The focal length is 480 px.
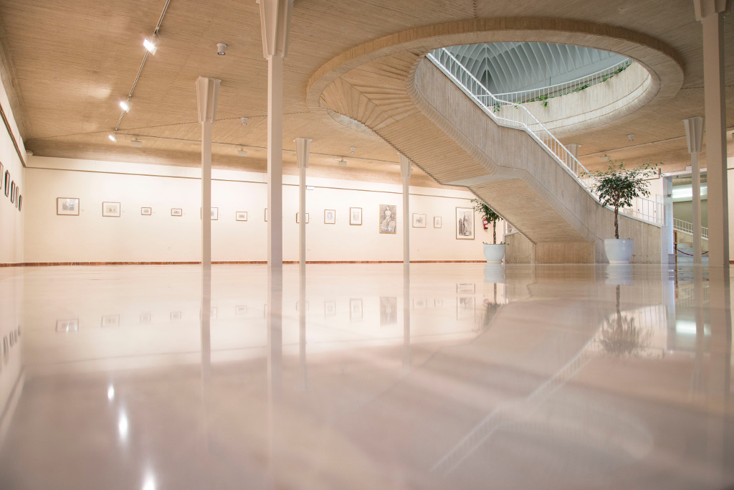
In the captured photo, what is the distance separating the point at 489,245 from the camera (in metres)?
19.0

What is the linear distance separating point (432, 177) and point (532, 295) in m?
12.6

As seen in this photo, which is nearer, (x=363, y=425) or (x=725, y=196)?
(x=363, y=425)

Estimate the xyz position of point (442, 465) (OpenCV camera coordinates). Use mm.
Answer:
(60, 174, 380)

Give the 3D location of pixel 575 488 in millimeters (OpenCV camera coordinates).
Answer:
(151, 176, 348)

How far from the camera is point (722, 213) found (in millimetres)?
8297

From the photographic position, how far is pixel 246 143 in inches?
796

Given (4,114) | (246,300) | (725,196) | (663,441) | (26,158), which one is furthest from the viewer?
(26,158)

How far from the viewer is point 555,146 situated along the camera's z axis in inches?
699

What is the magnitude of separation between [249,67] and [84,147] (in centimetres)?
1173

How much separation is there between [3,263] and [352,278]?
44.5 ft

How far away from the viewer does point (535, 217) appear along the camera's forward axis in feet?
52.1

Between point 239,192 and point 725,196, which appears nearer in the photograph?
point 725,196

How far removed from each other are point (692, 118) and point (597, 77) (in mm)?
4897

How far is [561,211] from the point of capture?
15039 mm

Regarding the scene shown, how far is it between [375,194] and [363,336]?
25.2 m

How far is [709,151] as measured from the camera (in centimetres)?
849

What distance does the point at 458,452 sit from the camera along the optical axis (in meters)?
0.40

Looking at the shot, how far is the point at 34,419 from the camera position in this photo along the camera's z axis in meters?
0.48

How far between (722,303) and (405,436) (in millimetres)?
2199

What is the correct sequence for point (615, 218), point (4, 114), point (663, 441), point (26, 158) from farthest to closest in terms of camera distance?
point (26, 158)
point (615, 218)
point (4, 114)
point (663, 441)

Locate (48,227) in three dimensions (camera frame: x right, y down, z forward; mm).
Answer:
(-12830, -722, 19406)
